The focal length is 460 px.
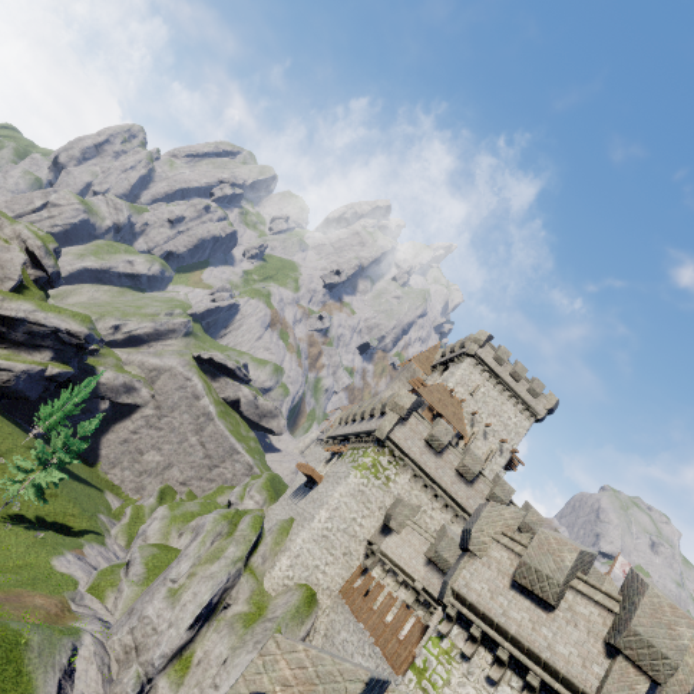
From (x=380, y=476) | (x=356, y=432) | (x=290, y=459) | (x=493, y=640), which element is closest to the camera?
(x=493, y=640)

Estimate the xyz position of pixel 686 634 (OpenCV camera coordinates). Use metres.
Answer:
(8.65, 7.31, 11.79)

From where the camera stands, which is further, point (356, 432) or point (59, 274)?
point (59, 274)

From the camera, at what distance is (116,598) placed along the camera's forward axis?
31.1 m

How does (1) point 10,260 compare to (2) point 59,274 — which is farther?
(2) point 59,274

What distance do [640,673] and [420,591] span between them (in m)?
16.1

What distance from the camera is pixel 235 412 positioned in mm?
73480

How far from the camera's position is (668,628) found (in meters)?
11.8

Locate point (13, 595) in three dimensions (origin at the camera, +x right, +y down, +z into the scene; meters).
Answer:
(-19.39, 14.47, 27.85)

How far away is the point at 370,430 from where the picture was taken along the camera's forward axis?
34345 mm

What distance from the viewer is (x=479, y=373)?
48.6 meters

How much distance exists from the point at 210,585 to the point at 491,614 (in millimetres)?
17137

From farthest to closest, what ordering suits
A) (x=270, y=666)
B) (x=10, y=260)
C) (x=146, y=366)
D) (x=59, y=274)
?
(x=146, y=366)
(x=59, y=274)
(x=10, y=260)
(x=270, y=666)

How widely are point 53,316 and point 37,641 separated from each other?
40651mm

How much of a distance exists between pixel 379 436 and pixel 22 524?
31052 millimetres

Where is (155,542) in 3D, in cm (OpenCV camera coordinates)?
(-1545, 1583, 3828)

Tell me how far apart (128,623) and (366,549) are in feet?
45.8

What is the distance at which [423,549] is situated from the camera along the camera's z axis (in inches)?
1082

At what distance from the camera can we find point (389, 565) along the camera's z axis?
27.8 m

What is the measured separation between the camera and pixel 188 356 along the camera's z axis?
243 ft

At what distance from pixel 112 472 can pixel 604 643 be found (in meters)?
64.7

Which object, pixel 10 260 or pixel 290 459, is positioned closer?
pixel 10 260

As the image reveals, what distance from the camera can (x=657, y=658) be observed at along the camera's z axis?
11.7m
